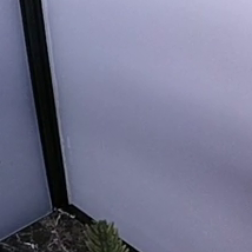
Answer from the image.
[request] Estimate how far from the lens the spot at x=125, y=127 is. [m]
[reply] 0.662 metres
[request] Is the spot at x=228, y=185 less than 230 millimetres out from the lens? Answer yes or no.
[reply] No
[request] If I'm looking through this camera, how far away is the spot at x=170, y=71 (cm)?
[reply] 54.9 centimetres
